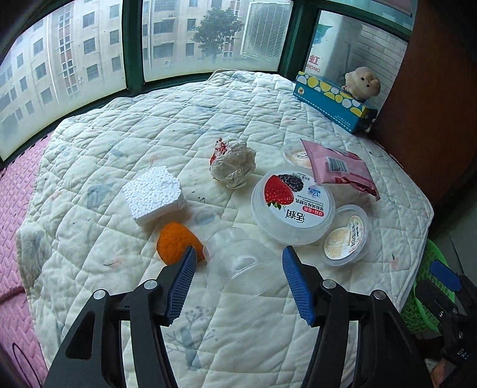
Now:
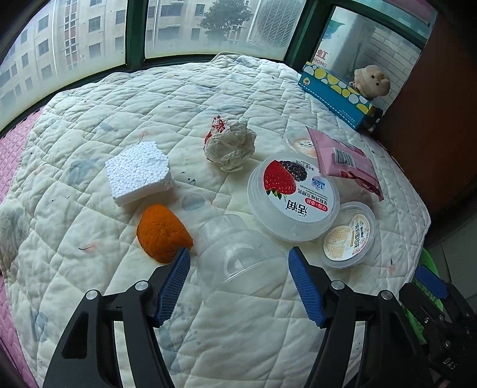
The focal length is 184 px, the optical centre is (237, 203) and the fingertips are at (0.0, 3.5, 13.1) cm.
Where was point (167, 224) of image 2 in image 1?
[183, 238]
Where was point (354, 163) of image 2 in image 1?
[347, 168]
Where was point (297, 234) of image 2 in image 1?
[298, 238]
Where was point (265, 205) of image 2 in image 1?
[267, 216]
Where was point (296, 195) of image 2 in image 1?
[294, 204]
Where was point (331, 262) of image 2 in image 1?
[331, 261]
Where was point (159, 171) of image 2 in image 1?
[173, 192]
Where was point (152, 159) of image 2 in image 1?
[165, 183]
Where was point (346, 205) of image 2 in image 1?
[341, 208]
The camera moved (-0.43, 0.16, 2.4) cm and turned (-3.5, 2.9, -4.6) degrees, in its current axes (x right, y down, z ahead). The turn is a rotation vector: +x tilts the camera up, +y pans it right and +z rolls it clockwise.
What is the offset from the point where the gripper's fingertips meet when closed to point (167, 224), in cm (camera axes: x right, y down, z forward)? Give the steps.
Same point in image 1: (183, 238)
Lens distortion: small
Corrected for the turn = (183, 238) rotated by (3.5, -2.9, 4.6) degrees = (171, 222)
Shift in x = 171 − 167 = 4 px, too small to triangulate
Estimated depth ≈ 13.5 cm
Right of the camera ≈ -5.5 cm
Down from the camera ≈ 1.6 cm
Offset = (right, down, depth) − fingertips = (-5.5, 1.6, 13.5) − (0.0, 3.5, 13.1) = (-5.5, -1.9, 0.4) cm
Would the fingertips close on that exact spot? no
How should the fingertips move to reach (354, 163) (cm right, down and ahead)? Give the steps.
Same point in image 1: (347, 168)
Lens distortion: too large to triangulate
Estimated depth ≈ 18.4 cm
Right of the camera ≈ 13.8 cm
Down from the camera ≈ -4.8 cm
Offset = (right, down, depth) − fingertips = (13.8, -4.8, 18.4) − (0.0, 3.5, 13.1) = (13.8, -8.3, 5.3) cm
Would the fingertips close on that exact spot? no
